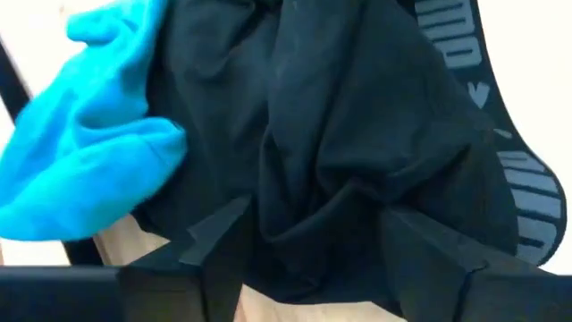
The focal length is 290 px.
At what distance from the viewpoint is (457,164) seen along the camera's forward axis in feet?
0.30

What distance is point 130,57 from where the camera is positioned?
12.1 cm

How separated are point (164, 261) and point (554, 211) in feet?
0.46

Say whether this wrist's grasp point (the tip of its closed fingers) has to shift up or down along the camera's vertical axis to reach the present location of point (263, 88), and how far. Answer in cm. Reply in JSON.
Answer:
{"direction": "up", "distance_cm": 4.7}

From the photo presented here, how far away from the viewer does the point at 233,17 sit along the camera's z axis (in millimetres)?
118

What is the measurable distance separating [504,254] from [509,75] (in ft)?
0.38

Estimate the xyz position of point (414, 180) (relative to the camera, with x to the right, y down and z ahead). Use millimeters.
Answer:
(40, 5, 91)

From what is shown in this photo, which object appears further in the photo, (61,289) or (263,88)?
(263,88)

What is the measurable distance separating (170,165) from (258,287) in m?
0.06

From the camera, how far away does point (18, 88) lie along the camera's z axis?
17.5 centimetres

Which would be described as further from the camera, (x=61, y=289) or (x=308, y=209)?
(x=308, y=209)

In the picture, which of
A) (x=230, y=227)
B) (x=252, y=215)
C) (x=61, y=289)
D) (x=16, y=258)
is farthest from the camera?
(x=16, y=258)

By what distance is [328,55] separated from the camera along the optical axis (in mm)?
95

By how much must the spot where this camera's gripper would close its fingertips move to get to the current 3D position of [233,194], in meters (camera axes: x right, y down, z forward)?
(-0.031, -0.007, 0.003)

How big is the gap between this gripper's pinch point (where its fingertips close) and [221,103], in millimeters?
56

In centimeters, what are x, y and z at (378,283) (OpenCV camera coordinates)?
(3.2, 4.3, 10.3)

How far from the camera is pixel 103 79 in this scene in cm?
11.6

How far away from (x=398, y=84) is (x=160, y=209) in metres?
0.11

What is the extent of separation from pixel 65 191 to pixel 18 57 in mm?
148

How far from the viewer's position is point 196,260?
2.41 inches

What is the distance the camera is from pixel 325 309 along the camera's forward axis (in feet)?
0.39

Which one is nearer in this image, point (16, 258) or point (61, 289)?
point (61, 289)

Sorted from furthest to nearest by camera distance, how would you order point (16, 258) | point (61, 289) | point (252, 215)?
point (16, 258) → point (252, 215) → point (61, 289)

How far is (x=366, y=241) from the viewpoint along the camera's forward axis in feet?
0.34

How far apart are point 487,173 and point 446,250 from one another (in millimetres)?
45

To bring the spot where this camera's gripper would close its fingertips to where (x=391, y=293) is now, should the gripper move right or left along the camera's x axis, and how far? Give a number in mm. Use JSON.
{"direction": "right", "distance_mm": 26}

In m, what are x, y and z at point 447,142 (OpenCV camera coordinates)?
(0.051, -0.007, 0.093)
